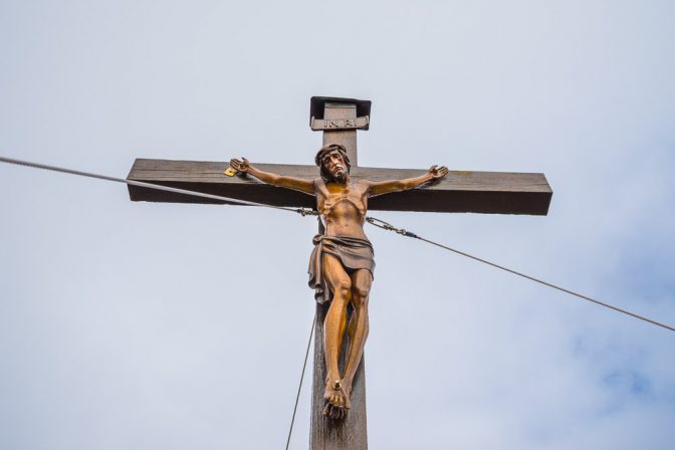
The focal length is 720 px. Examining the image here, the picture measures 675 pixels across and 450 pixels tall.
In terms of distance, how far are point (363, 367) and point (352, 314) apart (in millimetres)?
273

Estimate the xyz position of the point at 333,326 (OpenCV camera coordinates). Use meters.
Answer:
(-0.02, 0.50, 3.53)

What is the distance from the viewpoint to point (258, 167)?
4.61 m

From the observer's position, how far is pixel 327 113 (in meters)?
4.93

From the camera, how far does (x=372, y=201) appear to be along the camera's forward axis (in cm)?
459

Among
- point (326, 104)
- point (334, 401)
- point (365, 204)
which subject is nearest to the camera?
point (334, 401)

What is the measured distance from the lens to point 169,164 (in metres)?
4.66

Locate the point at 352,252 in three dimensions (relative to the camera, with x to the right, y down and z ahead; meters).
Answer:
(0.08, 0.14, 3.76)

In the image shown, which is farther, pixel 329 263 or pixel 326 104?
pixel 326 104

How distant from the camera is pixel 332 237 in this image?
151 inches

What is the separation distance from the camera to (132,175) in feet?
14.9

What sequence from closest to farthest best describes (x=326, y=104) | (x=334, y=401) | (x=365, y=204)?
(x=334, y=401), (x=365, y=204), (x=326, y=104)

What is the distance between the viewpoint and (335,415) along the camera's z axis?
3.28 metres

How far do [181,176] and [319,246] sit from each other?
1265 mm

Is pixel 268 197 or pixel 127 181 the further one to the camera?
pixel 268 197

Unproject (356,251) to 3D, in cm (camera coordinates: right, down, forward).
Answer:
(10, 14, 377)

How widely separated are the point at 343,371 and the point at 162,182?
72.4 inches

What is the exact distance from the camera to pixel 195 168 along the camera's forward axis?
4.63m

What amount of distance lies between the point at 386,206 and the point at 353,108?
0.75m

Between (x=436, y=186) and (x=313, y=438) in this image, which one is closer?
(x=313, y=438)

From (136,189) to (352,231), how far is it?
1.53 m

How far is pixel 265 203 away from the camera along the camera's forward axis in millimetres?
4688

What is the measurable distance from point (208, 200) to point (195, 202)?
0.11m
